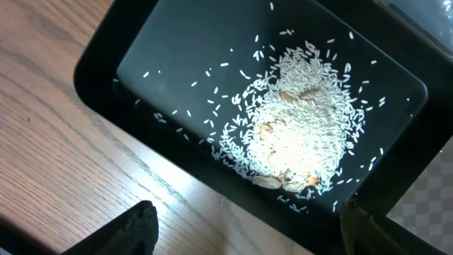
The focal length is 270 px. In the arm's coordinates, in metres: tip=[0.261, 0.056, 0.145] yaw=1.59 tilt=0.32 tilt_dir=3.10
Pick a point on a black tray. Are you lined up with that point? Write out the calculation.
Black tray: pixel (171, 39)
Where the gripper would land: (242, 133)
Offset right in the picture ≈ -0.063 m
Offset up in the picture ≈ 0.084 m
Picture right, in the arm's axes = (cos(yaw), sin(yaw)) = (cos(1.59), sin(1.59)) = (-0.019, 1.000)
Picture up, in the arm's axes = (-sin(yaw), cos(yaw)) = (-1.000, -0.019)
Move = offset right × picture right + offset up × picture up = -0.063 × (-0.019, 1.000) + 0.084 × (-1.000, -0.019) = (-0.083, -0.065) m
Goal = tip + move = (0.261, 0.056) + (-0.083, -0.065) = (0.178, -0.009) m
Distance to move = √((-0.083)² + (-0.065)²) = 0.105 m
Lined up (within 0.02 m)? 0.105 ≥ 0.02, so no
